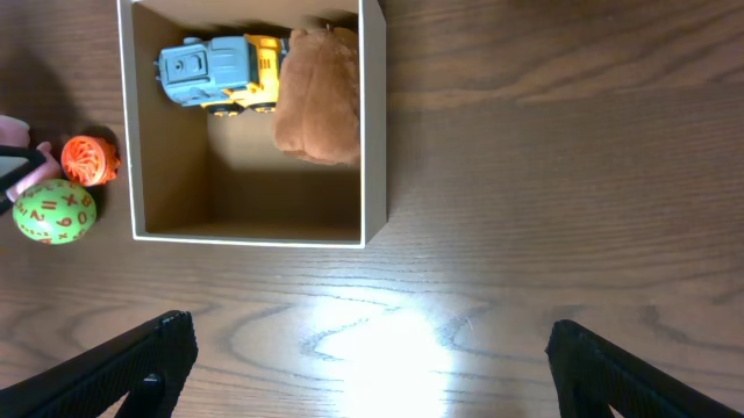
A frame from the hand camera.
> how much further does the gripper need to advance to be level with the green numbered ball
0.256 m
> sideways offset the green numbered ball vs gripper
0.308 m to the left
